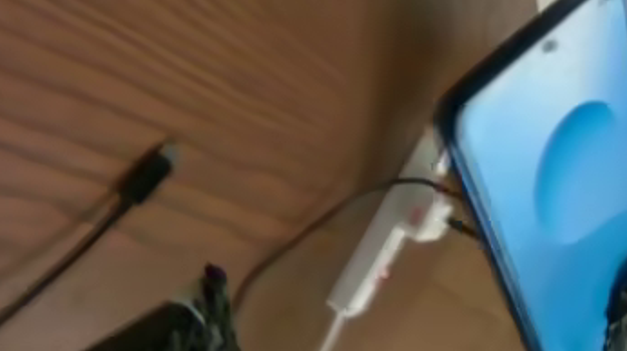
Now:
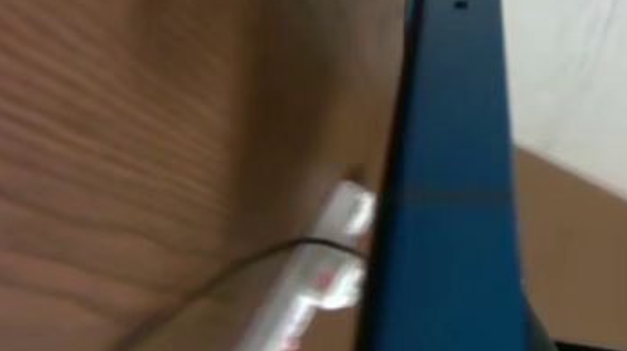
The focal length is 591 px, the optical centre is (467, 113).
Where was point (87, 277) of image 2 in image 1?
[239, 210]
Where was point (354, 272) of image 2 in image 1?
[443, 207]
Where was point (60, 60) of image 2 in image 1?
[229, 29]
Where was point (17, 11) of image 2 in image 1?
out of view
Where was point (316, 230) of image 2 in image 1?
[407, 172]
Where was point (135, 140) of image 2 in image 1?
[277, 94]
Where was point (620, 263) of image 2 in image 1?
out of view
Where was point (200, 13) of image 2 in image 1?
out of view
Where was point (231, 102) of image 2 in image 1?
[347, 58]
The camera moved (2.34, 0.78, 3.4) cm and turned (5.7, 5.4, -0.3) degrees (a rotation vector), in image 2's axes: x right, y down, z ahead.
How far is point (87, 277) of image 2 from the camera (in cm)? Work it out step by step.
Match in image 1: (239, 210)
Lens distortion: small
Corrected for the turn = (239, 210) rotated by (-5.7, -5.4, 0.3) degrees = (166, 276)
Disparity in x = 166 - 87 = 79 px
Pixels from centre = 166 - 467 = -301 px
Depth = (focal length × move right - pixels from centre × move ahead) / disparity = (591 × 2.34 - (-301) × 3.4) / 79 = (1382.94 - (-1023.4)) / 79 = 2406.34 / 79 = 30.5 cm
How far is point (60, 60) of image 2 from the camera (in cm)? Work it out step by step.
Match in image 1: (229, 29)
Lens distortion: small
Corrected for the turn = (229, 29) rotated by (-5.7, -5.4, 0.3) degrees = (164, 85)
Disparity in x = 164 - 60 = 104 px
Pixels from centre = 164 - 467 = -303 px
Depth = (focal length × move right - pixels from centre × move ahead) / disparity = (591 × 2.34 - (-303) × 3.4) / 104 = (1382.94 - (-1030.2)) / 104 = 2413.14 / 104 = 23.2 cm
